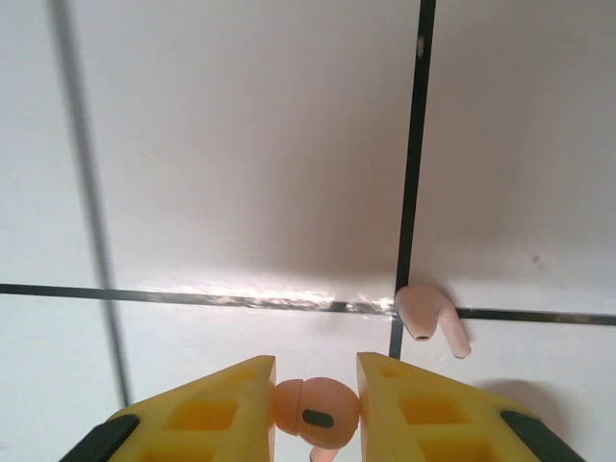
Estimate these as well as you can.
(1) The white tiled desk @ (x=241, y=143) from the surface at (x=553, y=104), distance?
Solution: 8.6 cm
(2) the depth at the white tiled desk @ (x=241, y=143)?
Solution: 11.1 cm
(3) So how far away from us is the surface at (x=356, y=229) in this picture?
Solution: 11.6 cm
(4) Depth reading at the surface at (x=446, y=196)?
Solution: 11.1 cm
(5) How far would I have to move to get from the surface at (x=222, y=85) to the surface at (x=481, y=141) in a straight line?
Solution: 7.4 cm
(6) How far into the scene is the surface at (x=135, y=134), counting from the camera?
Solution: 11.3 cm
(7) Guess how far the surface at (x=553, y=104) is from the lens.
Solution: 10.0 cm
